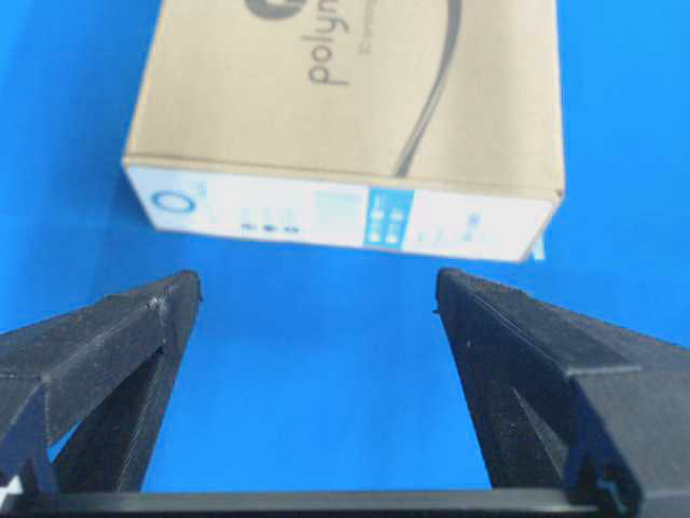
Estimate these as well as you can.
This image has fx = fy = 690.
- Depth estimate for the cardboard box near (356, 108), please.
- Roughly 32.4cm
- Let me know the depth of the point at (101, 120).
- Roughly 40.4cm
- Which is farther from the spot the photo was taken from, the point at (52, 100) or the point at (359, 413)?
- The point at (52, 100)
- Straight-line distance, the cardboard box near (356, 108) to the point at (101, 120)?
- Roughly 16.8cm
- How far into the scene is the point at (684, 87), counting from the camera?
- Roughly 42.2cm
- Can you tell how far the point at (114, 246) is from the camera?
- Roughly 37.4cm
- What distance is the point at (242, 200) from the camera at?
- Roughly 33.6cm
